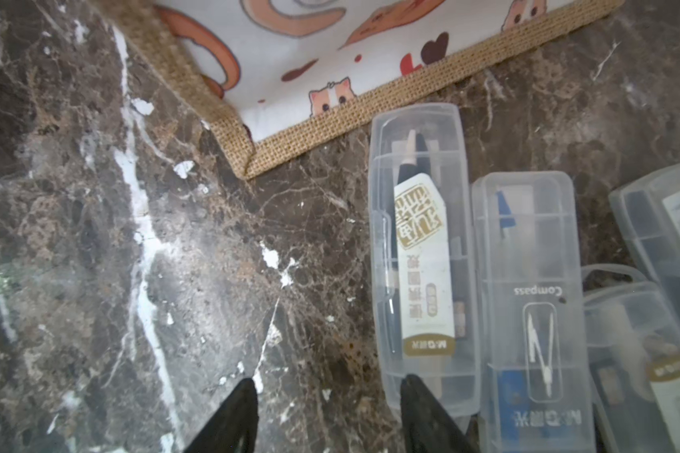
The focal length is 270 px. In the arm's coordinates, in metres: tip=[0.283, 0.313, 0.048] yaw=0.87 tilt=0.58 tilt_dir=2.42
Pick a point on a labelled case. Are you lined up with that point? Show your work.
Labelled case: at (536, 424)
Where the gripper would land: (328, 358)
Gap right in the picture ≈ 0.089 m
Gap up in the picture ≈ -0.020 m
Picture right, in the arm's axes = (cos(yaw), sin(yaw)) = (cos(0.87), sin(0.87)) = (0.645, 0.764)
Picture up, in the arm's axes = (-sin(yaw), cos(yaw)) = (-0.764, 0.645)
Move = gap right · picture right + gap up · picture up = 0.089 · (0.645, 0.764) + (-0.020) · (-0.764, 0.645) = (0.073, 0.055) m
Goal = tip + move = (0.283, 0.313) + (0.073, 0.055) = (0.356, 0.368) m
Length of the move = √(0.073² + 0.055²) = 0.091 m
Lined up (within 0.02 m)? 0.091 ≥ 0.02, so no
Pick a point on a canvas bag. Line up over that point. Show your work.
Canvas bag: at (285, 72)
Where the gripper would land: (328, 358)
Gap right in the picture ≈ -0.017 m
Gap up in the picture ≈ 0.109 m
Picture right, in the arm's axes = (cos(yaw), sin(yaw)) = (cos(0.87), sin(0.87)) = (0.645, 0.764)
Picture up, in the arm's axes = (-sin(yaw), cos(yaw)) = (-0.764, 0.645)
Move = gap right · picture right + gap up · picture up = -0.017 · (0.645, 0.764) + 0.109 · (-0.764, 0.645) = (-0.094, 0.057) m
Goal = tip + move = (0.283, 0.313) + (-0.094, 0.057) = (0.189, 0.370) m
Length of the move = √((-0.094)² + 0.057²) = 0.110 m
Lined up before moving (within 0.02 m)? 0.110 ≥ 0.02, so no
